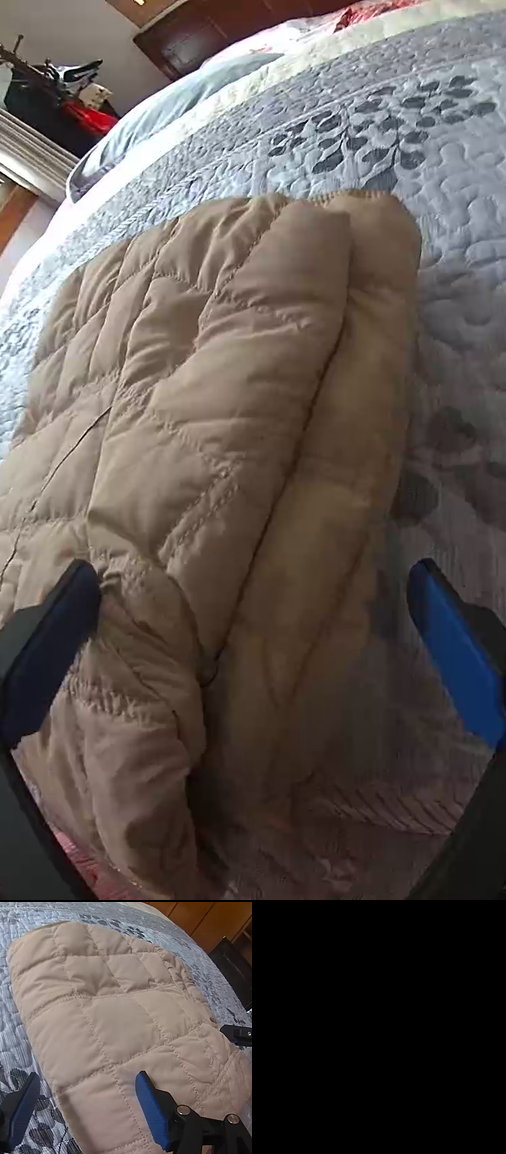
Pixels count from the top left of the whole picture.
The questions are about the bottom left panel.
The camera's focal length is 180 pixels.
depth at the folded tan quilted jacket at pixel (x=118, y=1018)	15 centimeters
closer one (the spot at pixel (x=71, y=903), the spot at pixel (x=137, y=1085))	the spot at pixel (x=137, y=1085)
the spot at pixel (x=140, y=1001) distance from viewpoint	17 centimeters
the spot at pixel (x=144, y=1011) vs the spot at pixel (x=191, y=1085) nearer camera	the spot at pixel (x=191, y=1085)
distance camera to the spot at pixel (x=208, y=1059)	16 centimeters
